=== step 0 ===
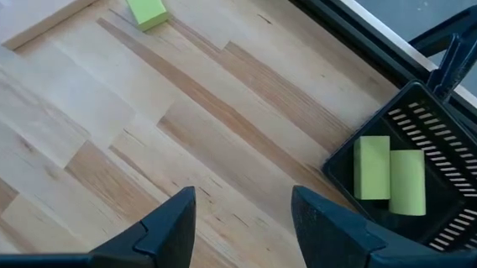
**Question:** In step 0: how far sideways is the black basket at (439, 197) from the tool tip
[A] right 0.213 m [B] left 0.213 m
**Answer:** A

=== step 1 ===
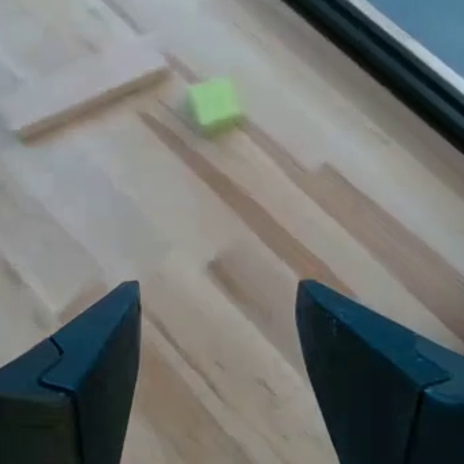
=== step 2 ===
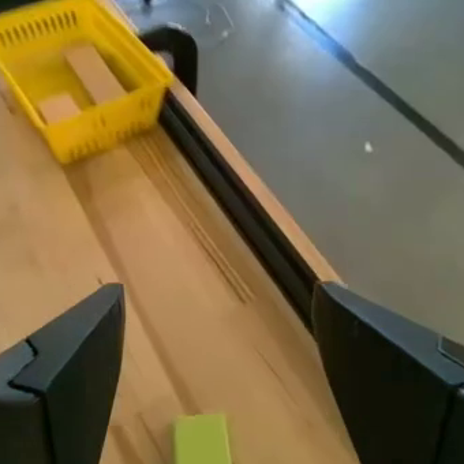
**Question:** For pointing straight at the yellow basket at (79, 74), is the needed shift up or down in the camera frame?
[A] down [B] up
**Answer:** B

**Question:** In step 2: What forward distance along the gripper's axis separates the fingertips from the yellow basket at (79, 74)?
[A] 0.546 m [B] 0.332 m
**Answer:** B

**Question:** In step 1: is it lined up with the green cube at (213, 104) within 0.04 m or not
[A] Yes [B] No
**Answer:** A

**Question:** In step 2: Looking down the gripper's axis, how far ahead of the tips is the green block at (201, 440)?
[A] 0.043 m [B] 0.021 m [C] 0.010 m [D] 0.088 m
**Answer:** D

